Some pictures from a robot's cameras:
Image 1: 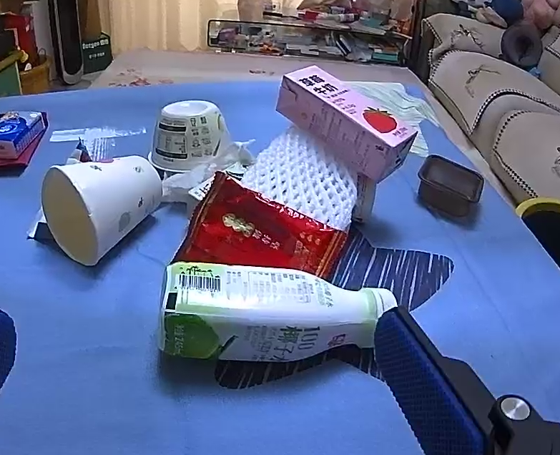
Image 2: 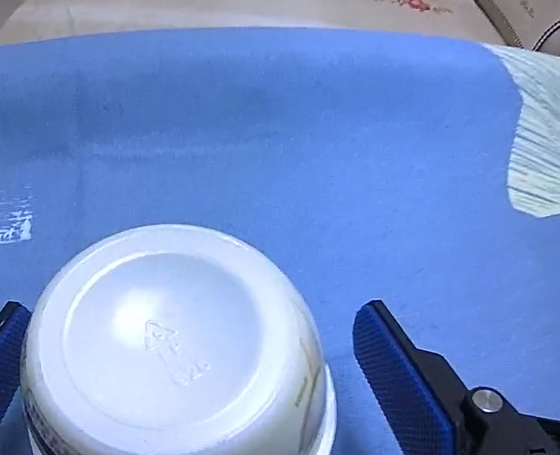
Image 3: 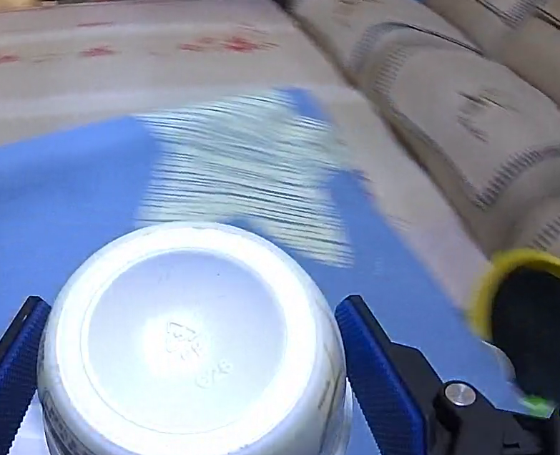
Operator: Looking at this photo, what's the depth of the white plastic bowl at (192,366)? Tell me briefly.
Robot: 0.090 meters.
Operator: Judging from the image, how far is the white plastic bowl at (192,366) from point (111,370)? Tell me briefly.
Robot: Around 0.017 meters.
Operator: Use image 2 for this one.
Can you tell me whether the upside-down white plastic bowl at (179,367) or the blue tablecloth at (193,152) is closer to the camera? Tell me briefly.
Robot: The upside-down white plastic bowl, it seems.
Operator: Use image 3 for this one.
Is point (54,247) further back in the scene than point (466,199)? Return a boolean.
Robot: false
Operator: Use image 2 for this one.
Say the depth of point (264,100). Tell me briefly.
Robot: About 0.187 meters from the camera.
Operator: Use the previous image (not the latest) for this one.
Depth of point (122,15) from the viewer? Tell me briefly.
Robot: Roughly 1.178 meters from the viewpoint.
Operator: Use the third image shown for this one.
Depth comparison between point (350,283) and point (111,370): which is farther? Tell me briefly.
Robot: Point (350,283) is farther.
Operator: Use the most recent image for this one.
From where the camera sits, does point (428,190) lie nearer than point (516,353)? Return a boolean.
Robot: false
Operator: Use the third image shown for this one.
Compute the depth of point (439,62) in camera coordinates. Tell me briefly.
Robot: 1.233 meters from the camera.
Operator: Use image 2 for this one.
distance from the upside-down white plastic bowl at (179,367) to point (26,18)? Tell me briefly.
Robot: They're about 1.523 meters apart.
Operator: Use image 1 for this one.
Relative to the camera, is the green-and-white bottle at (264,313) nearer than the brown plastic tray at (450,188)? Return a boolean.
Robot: true
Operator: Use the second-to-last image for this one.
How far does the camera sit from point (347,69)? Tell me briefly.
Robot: That's 0.201 meters.
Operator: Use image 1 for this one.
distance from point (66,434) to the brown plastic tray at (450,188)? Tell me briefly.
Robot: Around 0.396 meters.
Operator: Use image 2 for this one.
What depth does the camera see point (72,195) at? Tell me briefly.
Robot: It's roughly 0.153 meters from the lens.
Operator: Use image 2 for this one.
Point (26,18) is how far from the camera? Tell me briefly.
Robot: That's 1.159 meters.
